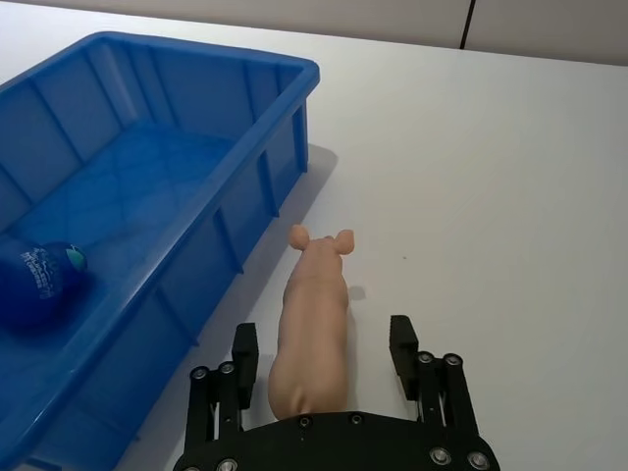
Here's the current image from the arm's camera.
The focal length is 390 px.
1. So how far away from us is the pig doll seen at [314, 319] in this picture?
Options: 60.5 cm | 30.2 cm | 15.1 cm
15.1 cm
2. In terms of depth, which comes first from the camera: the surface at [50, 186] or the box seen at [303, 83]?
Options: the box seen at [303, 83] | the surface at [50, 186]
the box seen at [303, 83]
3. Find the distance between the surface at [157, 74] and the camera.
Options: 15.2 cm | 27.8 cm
27.8 cm
